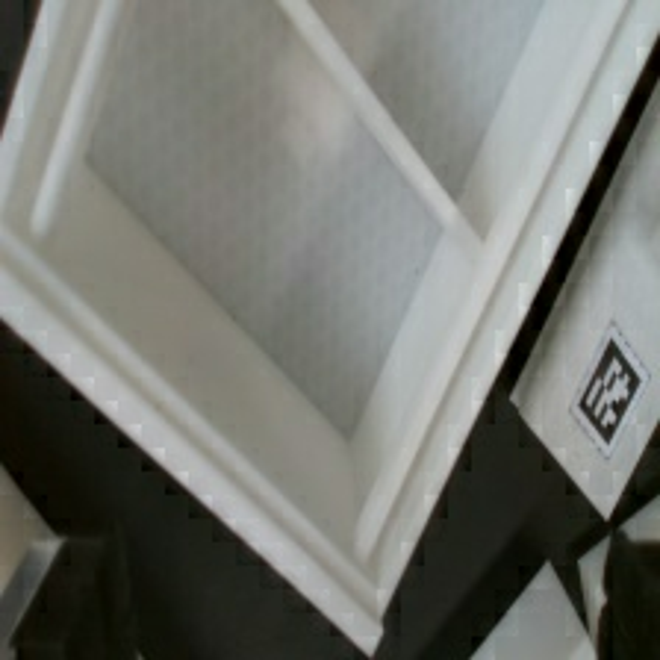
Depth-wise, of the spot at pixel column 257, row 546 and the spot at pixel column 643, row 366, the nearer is the spot at pixel column 257, row 546.
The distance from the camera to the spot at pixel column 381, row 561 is 14 centimeters.
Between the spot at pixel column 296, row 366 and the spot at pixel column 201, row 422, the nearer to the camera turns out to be the spot at pixel column 201, row 422.
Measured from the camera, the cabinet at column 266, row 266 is 17 centimeters away.
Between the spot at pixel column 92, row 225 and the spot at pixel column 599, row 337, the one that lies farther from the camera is the spot at pixel column 599, row 337.
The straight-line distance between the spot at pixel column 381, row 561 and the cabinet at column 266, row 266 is 7 centimeters.
